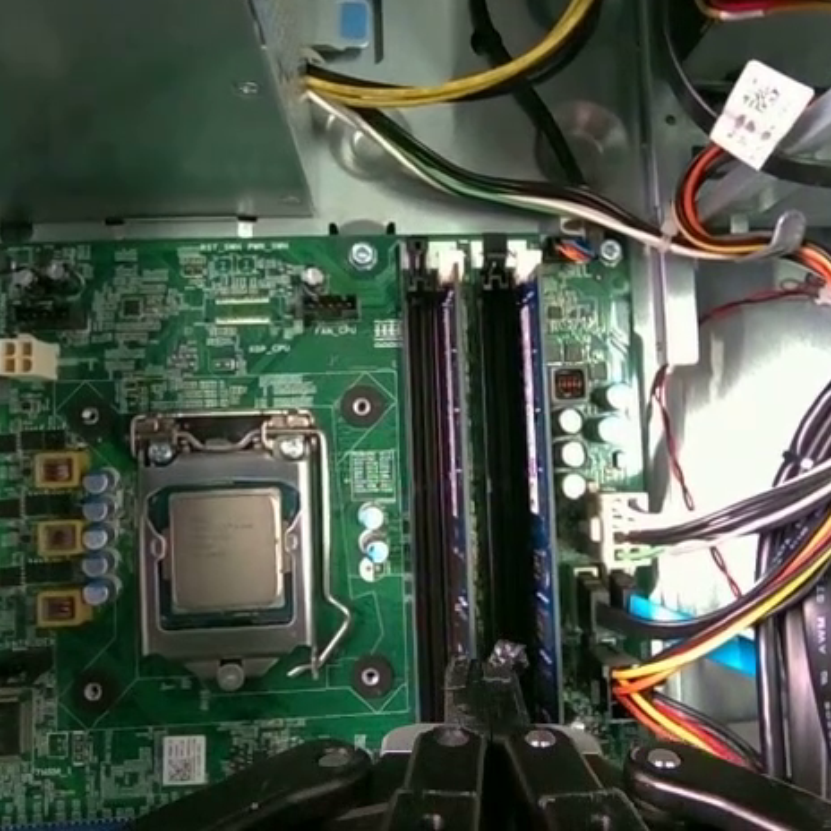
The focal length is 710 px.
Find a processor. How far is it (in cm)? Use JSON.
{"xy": [228, 552], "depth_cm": 19.1}
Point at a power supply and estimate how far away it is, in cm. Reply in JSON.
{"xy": [85, 97], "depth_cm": 13.9}
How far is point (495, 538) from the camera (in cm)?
19.8
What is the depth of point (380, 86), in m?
0.186
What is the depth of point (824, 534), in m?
0.158
